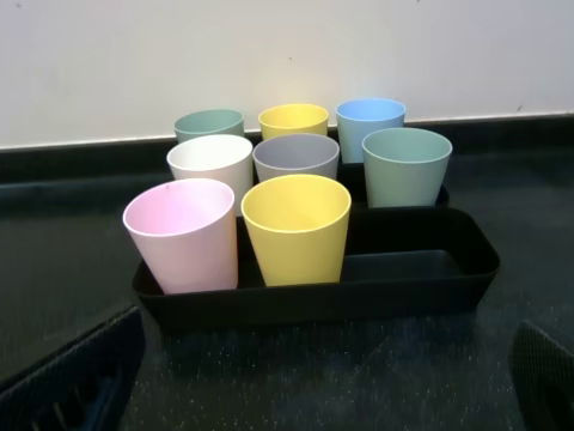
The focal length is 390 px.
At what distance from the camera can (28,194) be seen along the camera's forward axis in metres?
0.504

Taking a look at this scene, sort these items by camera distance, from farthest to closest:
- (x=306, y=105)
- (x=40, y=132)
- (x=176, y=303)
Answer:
(x=40, y=132) > (x=306, y=105) > (x=176, y=303)

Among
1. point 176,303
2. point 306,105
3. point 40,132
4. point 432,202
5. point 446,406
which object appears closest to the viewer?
point 446,406

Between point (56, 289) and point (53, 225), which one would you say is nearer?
point (56, 289)

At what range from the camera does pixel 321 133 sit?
1.290 ft

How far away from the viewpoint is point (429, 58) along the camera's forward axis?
17.09 inches

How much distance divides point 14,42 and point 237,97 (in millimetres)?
257

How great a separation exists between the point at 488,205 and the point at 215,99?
0.337 metres

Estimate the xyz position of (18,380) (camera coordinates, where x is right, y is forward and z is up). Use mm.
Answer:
(-45, 66, -27)

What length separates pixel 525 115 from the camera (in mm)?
469

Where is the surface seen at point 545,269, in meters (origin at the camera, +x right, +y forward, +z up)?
(0.215, 0.309, -0.045)

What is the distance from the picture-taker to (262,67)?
1.503 ft

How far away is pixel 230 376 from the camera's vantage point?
25.5cm

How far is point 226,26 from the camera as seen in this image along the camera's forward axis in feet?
1.436

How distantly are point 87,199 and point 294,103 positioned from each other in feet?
0.911

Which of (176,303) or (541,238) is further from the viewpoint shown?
(541,238)

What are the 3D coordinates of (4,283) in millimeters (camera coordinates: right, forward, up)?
(-255, 361, -61)

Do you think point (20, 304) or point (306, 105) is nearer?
point (20, 304)

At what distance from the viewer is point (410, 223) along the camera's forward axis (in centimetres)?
32.1

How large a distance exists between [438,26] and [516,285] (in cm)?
29.0

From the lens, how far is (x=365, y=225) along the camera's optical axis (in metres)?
0.324

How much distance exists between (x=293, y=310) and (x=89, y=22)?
40.1cm

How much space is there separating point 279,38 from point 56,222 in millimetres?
324
